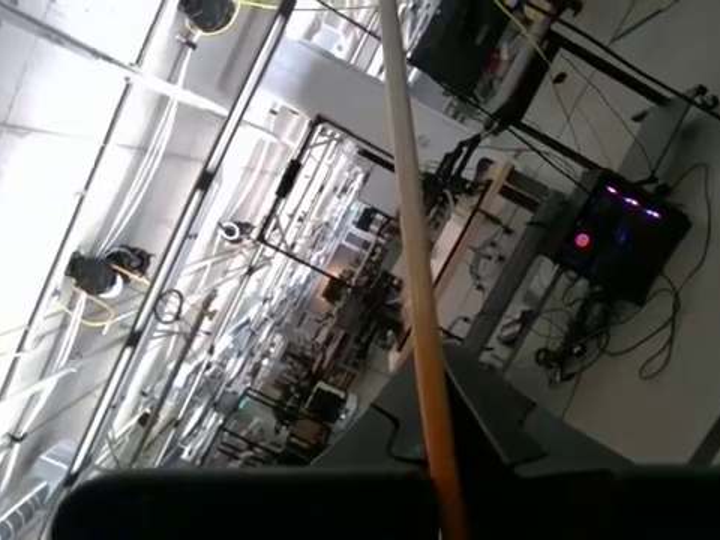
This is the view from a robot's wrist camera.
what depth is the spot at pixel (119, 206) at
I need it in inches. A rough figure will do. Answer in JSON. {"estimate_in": 157}
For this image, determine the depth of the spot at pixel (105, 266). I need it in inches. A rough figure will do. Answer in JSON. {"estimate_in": 156}
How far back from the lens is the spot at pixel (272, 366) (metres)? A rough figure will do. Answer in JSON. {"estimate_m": 4.55}
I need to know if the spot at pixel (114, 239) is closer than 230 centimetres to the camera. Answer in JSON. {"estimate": false}
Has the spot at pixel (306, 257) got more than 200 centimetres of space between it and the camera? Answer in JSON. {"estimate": true}
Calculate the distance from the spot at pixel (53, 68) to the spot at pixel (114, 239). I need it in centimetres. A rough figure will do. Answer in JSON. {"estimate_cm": 151}
